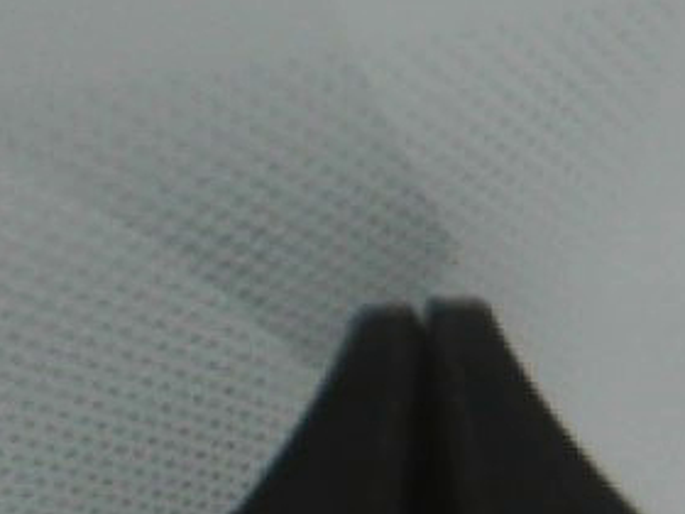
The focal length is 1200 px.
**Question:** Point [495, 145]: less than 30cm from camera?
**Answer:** yes

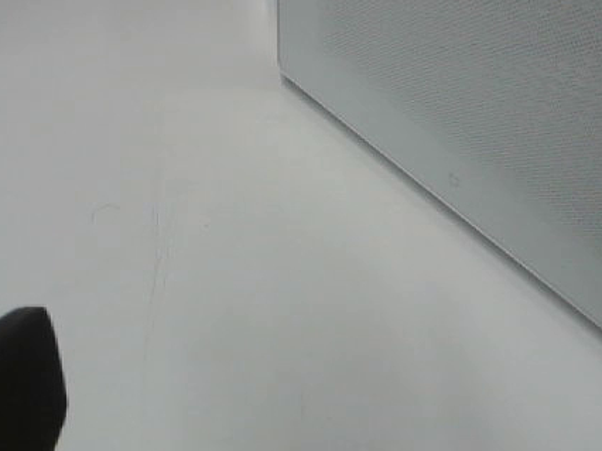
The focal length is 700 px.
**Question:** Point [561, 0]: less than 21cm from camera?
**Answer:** no

